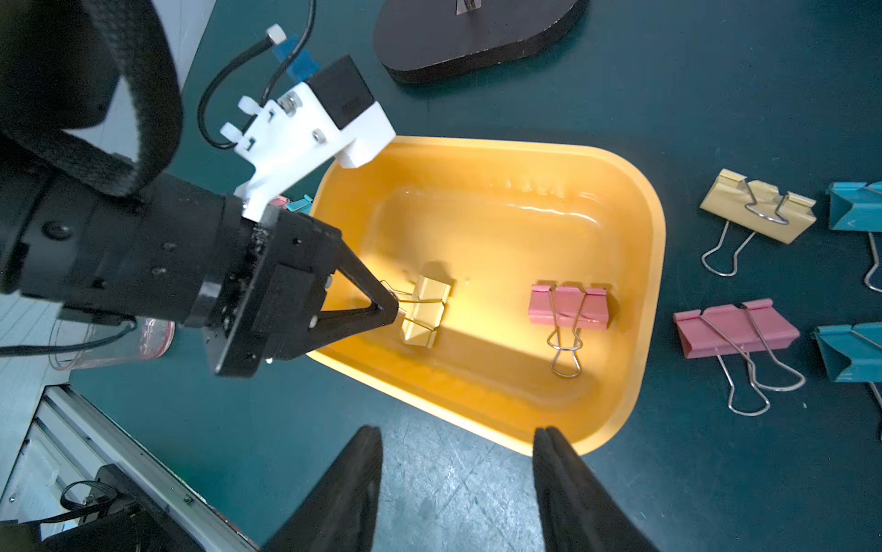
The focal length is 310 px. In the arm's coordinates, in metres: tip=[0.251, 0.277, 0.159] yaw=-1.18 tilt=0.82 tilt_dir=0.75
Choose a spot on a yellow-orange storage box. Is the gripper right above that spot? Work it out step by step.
Yellow-orange storage box: at (653, 267)
Spot straight below the gripper: (514, 405)
Offset right in the picture ≈ 0.082 m
Offset up in the picture ≈ 0.069 m
Picture right, in the arm's axes = (cos(yaw), sin(yaw)) = (cos(-1.18), sin(-1.18)) = (0.381, -0.925)
Picture up, in the arm's axes = (-sin(yaw), cos(yaw)) = (0.925, 0.381)
Move = offset right · picture right + offset up · picture up = 0.082 · (0.381, -0.925) + 0.069 · (0.925, 0.381) = (0.095, -0.050) m
Goal = tip + move = (0.251, 0.277) + (0.095, -0.050) = (0.346, 0.227) m
Distance to move = √(0.095² + (-0.050)²) = 0.107 m
Lined up (within 0.02 m)? 0.107 ≥ 0.02, so no
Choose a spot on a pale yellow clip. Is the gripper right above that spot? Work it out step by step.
Pale yellow clip: at (426, 311)
Spot straight below the gripper: (514, 405)
Offset right in the picture ≈ -0.072 m
Offset up in the picture ≈ 0.066 m
Picture right, in the arm's axes = (cos(yaw), sin(yaw)) = (cos(-1.18), sin(-1.18)) = (0.381, -0.925)
Picture up, in the arm's axes = (-sin(yaw), cos(yaw)) = (0.925, 0.381)
Move = offset right · picture right + offset up · picture up = -0.072 · (0.381, -0.925) + 0.066 · (0.925, 0.381) = (0.034, 0.092) m
Goal = tip + move = (0.251, 0.277) + (0.034, 0.092) = (0.285, 0.369) m
Distance to move = √(0.034² + 0.092²) = 0.098 m
Lined up (within 0.02 m)? 0.098 ≥ 0.02, so no
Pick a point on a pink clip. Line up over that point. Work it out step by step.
Pink clip: at (570, 308)
Spot straight below the gripper: (514, 405)
Offset right in the picture ≈ 0.041 m
Offset up in the picture ≈ 0.060 m
Picture right, in the arm's axes = (cos(yaw), sin(yaw)) = (cos(-1.18), sin(-1.18)) = (0.381, -0.925)
Picture up, in the arm's axes = (-sin(yaw), cos(yaw)) = (0.925, 0.381)
Move = offset right · picture right + offset up · picture up = 0.041 · (0.381, -0.925) + 0.060 · (0.925, 0.381) = (0.071, -0.015) m
Goal = tip + move = (0.251, 0.277) + (0.071, -0.015) = (0.322, 0.262) m
Distance to move = √(0.071² + (-0.015)²) = 0.073 m
Lined up before moving (within 0.02 m)? 0.073 ≥ 0.02, so no
